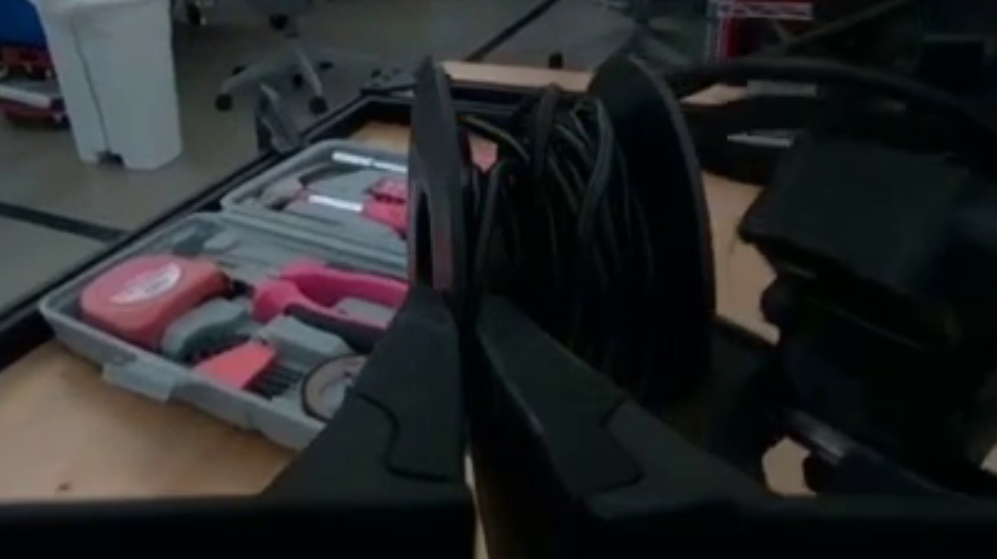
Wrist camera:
(1) Distance from the end of the fingers to the tool case located at (x=256, y=238), please. I need it in cm. Return JSON.
Solution: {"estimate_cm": 35.3}
